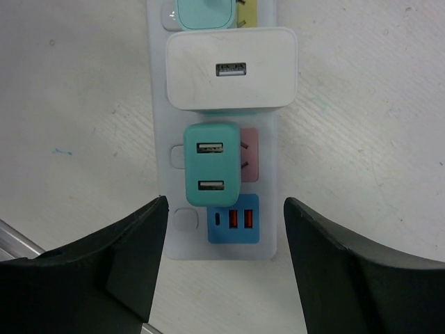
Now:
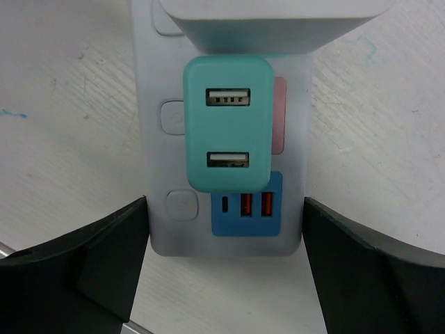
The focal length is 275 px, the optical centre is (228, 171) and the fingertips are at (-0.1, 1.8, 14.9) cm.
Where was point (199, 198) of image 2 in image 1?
[199, 214]
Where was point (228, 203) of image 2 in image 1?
[219, 217]
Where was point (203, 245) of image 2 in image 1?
[202, 251]
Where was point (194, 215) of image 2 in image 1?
[195, 227]
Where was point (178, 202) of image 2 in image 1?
[183, 217]
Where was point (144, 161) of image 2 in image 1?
[156, 187]
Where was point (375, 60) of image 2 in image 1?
[326, 113]
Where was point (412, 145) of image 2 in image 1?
[361, 176]
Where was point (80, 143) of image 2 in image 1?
[109, 173]
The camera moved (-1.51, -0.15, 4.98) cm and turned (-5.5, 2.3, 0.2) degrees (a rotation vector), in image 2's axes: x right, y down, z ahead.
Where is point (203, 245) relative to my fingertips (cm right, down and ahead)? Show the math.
Match in image 1: (202, 251)
Lens distortion: small
Corrected for the turn = (202, 251) rotated by (5.5, -2.3, -0.2) degrees = (192, 223)
Shift in y = 223 − 245 = -22 px
Pixels from centre = 223 − 171 = 52 px
Depth = (focal length × move down − pixels from centre × move ahead) ÷ shift = (275 × (-0.15) − 52 × 4.98) ÷ (-22) = (-41.25 − 258.96) ÷ (-22) = -300.21 ÷ (-22) = 13.6 cm
Right of the camera = (x − centre x) × depth ÷ focal length = (203 − 228) × 13.6 ÷ 275 = -1.2 cm
Down from the camera = (y − centre y) × depth ÷ focal length = (245 − 171) × 13.6 ÷ 275 = 3.7 cm
From the fingertips = (right, down, depth) − fingertips = (-1.2, 3.7, 13.6) − (-0.1, 1.8, 14.9) = (-1.1, 1.9, -1.3) cm
Is that point where the fingertips would close? yes
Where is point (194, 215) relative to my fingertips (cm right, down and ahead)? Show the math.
Match in image 1: (195, 227)
Lens distortion: too large to triangulate
Depth ≈ 13.4 cm
Right of the camera = (x − centre x) × depth ÷ focal length = (194 − 228) × 13.4 ÷ 275 = -1.7 cm
Down from the camera = (y − centre y) × depth ÷ focal length = (215 − 171) × 13.4 ÷ 275 = 2.1 cm
From the fingertips = (right, down, depth) − fingertips = (-1.7, 2.1, 13.4) − (-0.1, 1.8, 14.9) = (-1.6, 0.3, -1.5) cm
Is that point where the fingertips would close? yes
